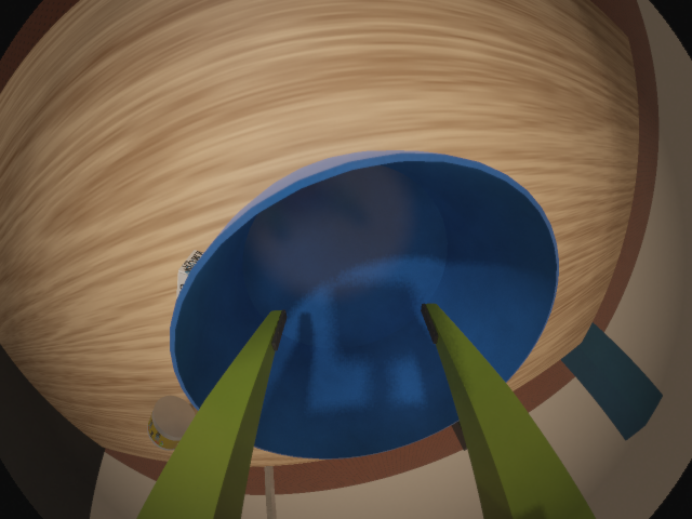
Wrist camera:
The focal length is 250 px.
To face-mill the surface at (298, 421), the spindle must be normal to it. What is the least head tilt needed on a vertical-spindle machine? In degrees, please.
87°
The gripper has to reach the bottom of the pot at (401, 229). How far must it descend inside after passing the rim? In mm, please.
89 millimetres
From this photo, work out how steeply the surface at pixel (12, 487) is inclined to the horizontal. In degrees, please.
90°
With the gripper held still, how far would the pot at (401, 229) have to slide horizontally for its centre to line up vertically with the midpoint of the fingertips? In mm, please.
15 millimetres
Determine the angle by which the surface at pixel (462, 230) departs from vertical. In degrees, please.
8°
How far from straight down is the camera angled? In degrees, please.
29°
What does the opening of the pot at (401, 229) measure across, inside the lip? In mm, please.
158 millimetres
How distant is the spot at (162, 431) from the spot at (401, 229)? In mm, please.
287 millimetres
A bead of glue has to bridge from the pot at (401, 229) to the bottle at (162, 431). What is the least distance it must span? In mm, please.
155 millimetres
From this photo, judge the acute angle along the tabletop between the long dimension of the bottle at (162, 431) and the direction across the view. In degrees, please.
49°
